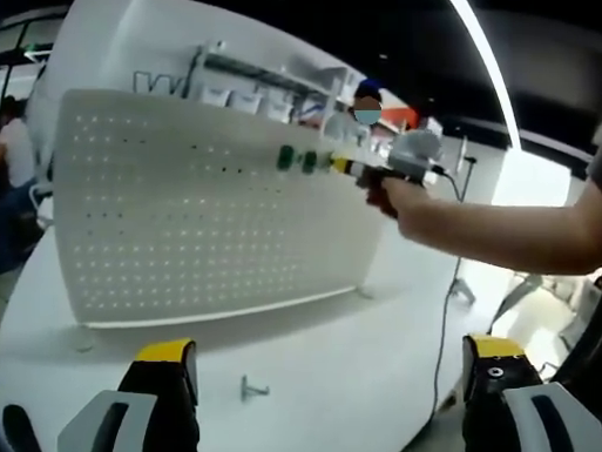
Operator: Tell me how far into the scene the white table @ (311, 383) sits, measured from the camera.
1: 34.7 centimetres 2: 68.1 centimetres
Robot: 1: 34.7 centimetres
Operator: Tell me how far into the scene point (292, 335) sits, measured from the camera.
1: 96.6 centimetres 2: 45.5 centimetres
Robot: 2: 45.5 centimetres
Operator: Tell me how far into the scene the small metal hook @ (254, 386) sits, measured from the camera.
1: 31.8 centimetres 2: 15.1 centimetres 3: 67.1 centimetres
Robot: 1: 31.8 centimetres
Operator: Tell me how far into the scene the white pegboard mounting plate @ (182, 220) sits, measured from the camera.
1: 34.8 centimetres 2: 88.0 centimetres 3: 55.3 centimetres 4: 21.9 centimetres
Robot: 1: 34.8 centimetres
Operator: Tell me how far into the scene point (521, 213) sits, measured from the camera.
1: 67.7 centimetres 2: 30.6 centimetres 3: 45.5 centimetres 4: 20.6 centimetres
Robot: 4: 20.6 centimetres
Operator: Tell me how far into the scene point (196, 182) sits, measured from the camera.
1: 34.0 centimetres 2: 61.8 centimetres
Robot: 1: 34.0 centimetres
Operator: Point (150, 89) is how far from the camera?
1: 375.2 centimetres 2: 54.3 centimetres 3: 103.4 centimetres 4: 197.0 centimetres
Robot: 4: 197.0 centimetres
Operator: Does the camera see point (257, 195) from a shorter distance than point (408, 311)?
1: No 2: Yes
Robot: 2: Yes
